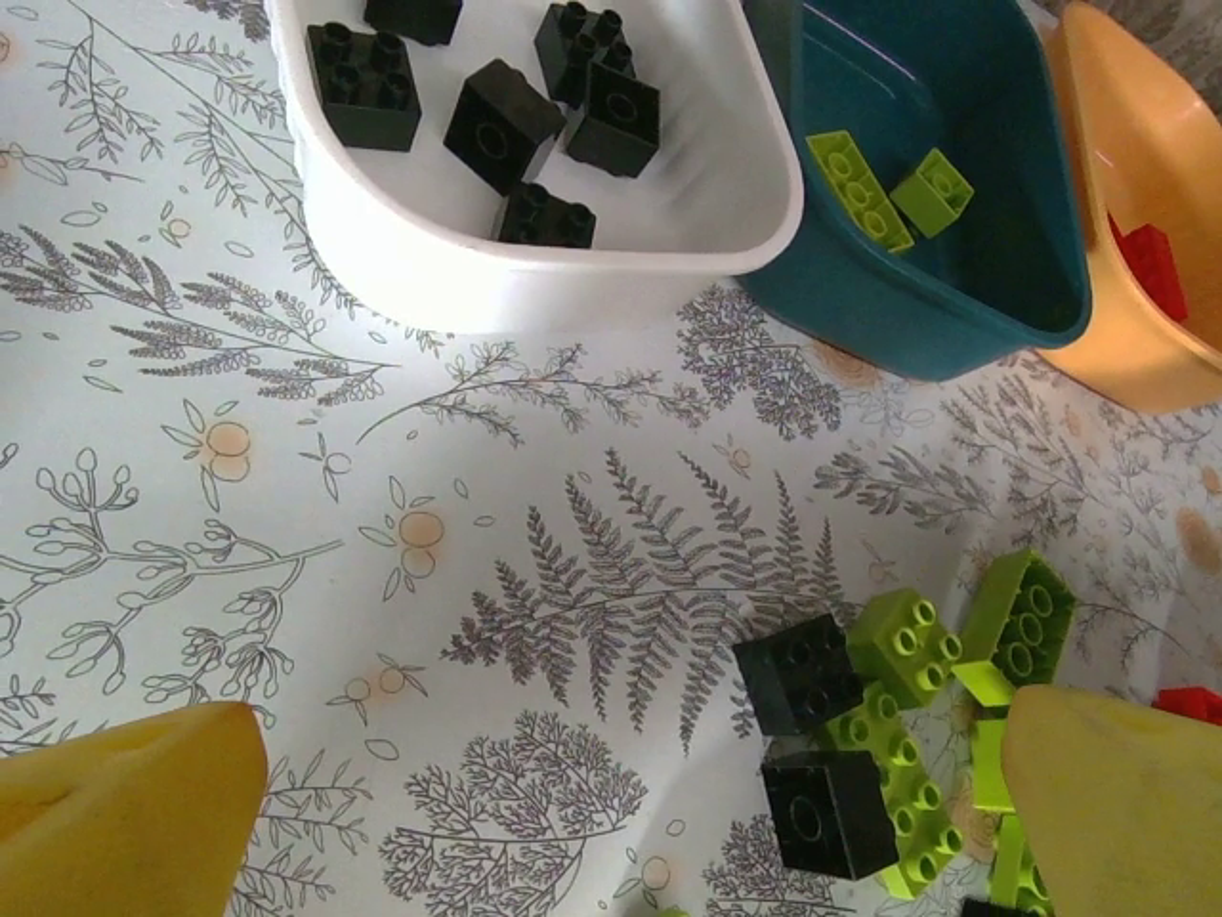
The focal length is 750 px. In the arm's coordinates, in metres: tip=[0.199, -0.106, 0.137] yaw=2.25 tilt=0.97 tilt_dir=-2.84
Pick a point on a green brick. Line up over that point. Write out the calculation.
Green brick: at (902, 648)
Going straight down, the gripper lands at: (406, 763)
Error right in the picture ~ 0.161 m
Error up in the picture ~ 0.037 m
Picture right, in the arm's axes = (cos(yaw), sin(yaw)) = (cos(2.25), sin(2.25)) = (-0.628, 0.778)
Picture up, in the arm's axes = (-sin(yaw), cos(yaw)) = (-0.778, -0.628)
Move = error right * picture right + error up * picture up = 0.161 * (-0.628, 0.778) + 0.037 * (-0.778, -0.628) = (-0.130, 0.102) m
Goal = tip + move = (0.199, -0.106) + (-0.130, 0.102) = (0.069, -0.004) m
Distance to move = sqrt((-0.130)**2 + 0.102**2) = 0.165 m
Already lined up (within 0.02 m)? 0.165 >= 0.02, so no
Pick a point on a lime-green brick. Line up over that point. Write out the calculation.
Lime-green brick: at (936, 195)
Going straight down, the gripper lands at: (406, 763)
Error right in the picture ~ 0.223 m
Error up in the picture ~ 0.260 m
Picture right, in the arm's axes = (cos(yaw), sin(yaw)) = (cos(2.25), sin(2.25)) = (-0.628, 0.778)
Picture up, in the arm's axes = (-sin(yaw), cos(yaw)) = (-0.778, -0.628)
Move = error right * picture right + error up * picture up = 0.223 * (-0.628, 0.778) + 0.260 * (-0.778, -0.628) = (-0.342, 0.010) m
Goal = tip + move = (0.199, -0.106) + (-0.342, 0.010) = (-0.143, -0.096) m
Distance to move = sqrt((-0.342)**2 + 0.010**2) = 0.342 m
Already lined up (within 0.02 m)? 0.342 >= 0.02, so no
